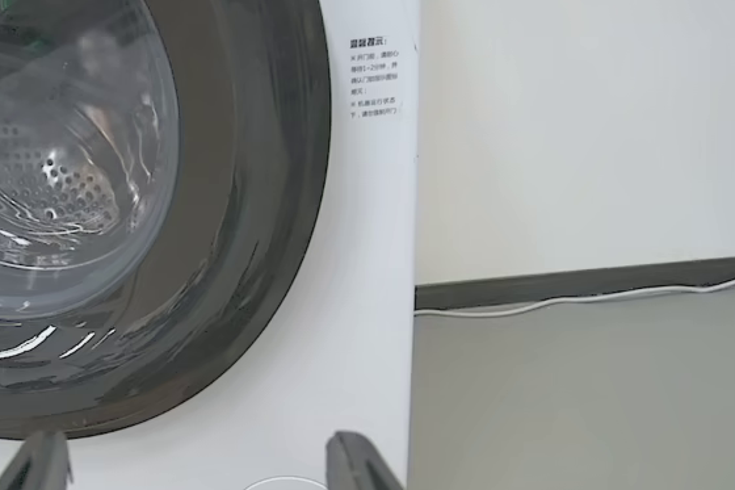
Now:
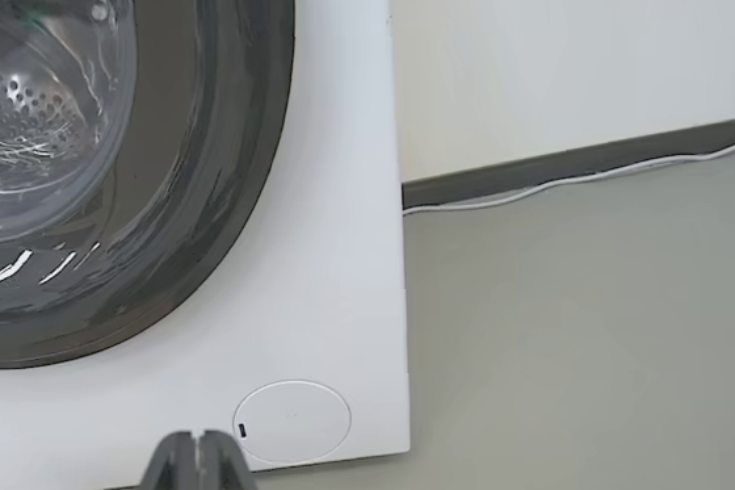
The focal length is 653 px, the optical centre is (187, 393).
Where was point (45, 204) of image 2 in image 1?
[77, 285]
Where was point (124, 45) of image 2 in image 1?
[165, 147]
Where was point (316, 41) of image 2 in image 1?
[347, 167]
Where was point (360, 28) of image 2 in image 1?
[388, 159]
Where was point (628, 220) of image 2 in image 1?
[627, 345]
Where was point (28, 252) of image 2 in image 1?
[51, 328]
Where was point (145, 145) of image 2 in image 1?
[176, 245]
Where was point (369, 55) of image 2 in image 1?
[395, 184]
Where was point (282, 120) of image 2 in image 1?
[308, 234]
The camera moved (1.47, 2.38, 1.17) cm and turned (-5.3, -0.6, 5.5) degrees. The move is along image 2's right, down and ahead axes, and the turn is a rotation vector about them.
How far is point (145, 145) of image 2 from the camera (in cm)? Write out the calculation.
Same point in image 1: (176, 245)
Lens distortion: small
With the camera's turn undone = (176, 245) rotated by (5.3, 0.6, -5.5) degrees = (165, 182)
Parallax in y = 182 - 145 = 37 px
Pixels from centre = 182 - 393 = -211 px
Depth = (focal length * move down - pixels from centre * move ahead) / parallax = (653 * 2.38 - (-211) * 1.17) / 37 = (1554.14 - (-246.87)) / 37 = 1801.01 / 37 = 48.7 cm
